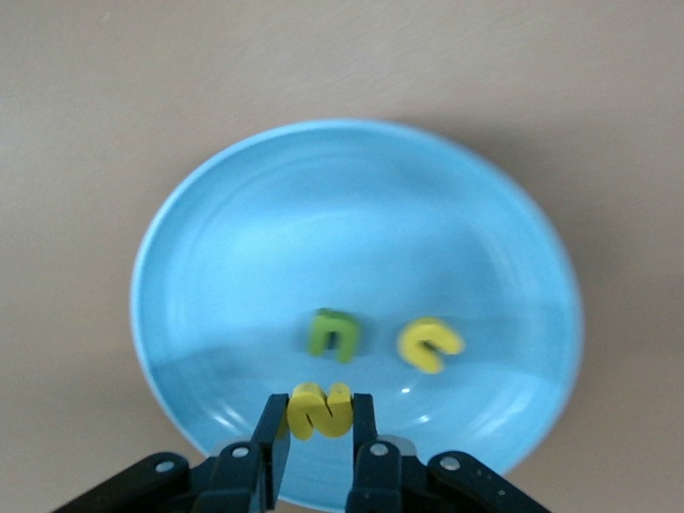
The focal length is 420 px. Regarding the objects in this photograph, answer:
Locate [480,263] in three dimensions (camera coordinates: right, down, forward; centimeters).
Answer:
(5.8, 0.1, 17.7)

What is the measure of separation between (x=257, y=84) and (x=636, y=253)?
0.178 meters

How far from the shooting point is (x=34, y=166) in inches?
7.55

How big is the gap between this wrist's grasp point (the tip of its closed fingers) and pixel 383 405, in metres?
0.055

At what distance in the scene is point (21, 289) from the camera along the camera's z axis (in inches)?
8.47

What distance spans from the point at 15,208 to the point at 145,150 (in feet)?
0.252

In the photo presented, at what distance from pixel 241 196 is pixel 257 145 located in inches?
0.98

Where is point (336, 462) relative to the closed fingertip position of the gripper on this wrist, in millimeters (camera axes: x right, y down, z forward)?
(5, 45, 55)

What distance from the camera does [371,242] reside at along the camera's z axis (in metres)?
0.182

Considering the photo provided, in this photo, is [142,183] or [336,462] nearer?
[142,183]

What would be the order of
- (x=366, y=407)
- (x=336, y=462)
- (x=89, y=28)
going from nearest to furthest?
1. (x=366, y=407)
2. (x=89, y=28)
3. (x=336, y=462)

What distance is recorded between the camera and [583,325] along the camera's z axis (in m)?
0.193

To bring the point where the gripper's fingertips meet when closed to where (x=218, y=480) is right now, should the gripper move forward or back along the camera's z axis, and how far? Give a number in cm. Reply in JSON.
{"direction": "back", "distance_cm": 6.3}

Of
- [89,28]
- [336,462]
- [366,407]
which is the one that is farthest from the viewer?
[336,462]

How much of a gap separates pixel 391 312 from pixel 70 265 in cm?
16.3

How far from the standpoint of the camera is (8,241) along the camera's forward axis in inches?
8.12

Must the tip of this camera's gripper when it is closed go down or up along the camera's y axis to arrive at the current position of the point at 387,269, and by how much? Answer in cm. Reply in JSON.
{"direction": "up", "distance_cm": 5.8}

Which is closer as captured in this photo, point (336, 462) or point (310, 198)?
point (310, 198)

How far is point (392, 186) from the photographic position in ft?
0.556

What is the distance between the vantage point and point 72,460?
253mm

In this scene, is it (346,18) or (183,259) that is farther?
(183,259)

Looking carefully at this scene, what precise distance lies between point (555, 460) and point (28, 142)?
1.003 feet

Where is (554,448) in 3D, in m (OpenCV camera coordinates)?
(0.111, 0.099, 0.218)

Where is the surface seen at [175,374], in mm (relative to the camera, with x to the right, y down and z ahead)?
(-83, 55, 201)

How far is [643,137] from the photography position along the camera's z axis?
16.4 centimetres

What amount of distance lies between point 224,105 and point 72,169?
8.1 centimetres

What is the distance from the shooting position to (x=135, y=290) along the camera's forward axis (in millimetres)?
182
